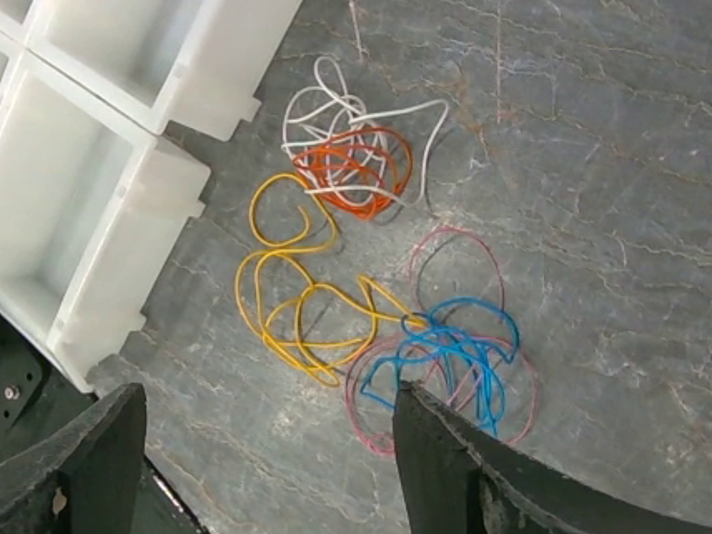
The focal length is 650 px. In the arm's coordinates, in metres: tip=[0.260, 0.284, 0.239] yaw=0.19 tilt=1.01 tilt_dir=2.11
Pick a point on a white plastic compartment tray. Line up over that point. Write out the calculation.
White plastic compartment tray: at (74, 203)
Spot straight below the gripper: (470, 367)
Gap right in the picture ≈ -0.282 m
Gap up in the picture ≈ 0.117 m
Picture right, in the arm's axes = (cos(yaw), sin(yaw)) = (cos(0.19), sin(0.19)) = (0.982, 0.189)
Picture up, in the arm's axes = (-sin(yaw), cos(yaw)) = (-0.189, 0.982)
Move = gap right · picture right + gap up · picture up = -0.282 · (0.982, 0.189) + 0.117 · (-0.189, 0.982) = (-0.299, 0.062) m
Target = tip + move = (0.260, 0.284) + (-0.299, 0.062) = (-0.039, 0.346) m
Length of the move = √((-0.299)² + 0.062²) = 0.305 m
Lined up before the move (within 0.02 m)? 0.305 ≥ 0.02, so no
